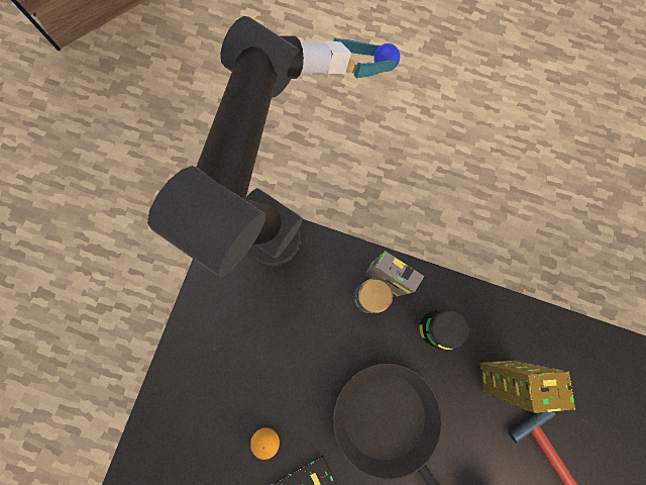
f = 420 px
camera-to-spot at (482, 344) minus camera-to-box near (528, 385)? 22.4 centimetres
camera-to-spot at (302, 92) minus camera-to-can near (372, 296)? 94.9 centimetres
camera-to-spot at (67, 263) minus camera-to-jar near (444, 328)? 77.4 centimetres
camera-to-spot at (410, 16) minus camera-to-spot at (371, 308)? 104.3 centimetres
Is the spot at (503, 451) at less than 40 centimetres from the camera? Write 1 for yes and 0 for no. 0
Does the spot at (414, 383) fall at a range of less than 40 centimetres from the camera? Write 1 for yes and 0 for no. 0
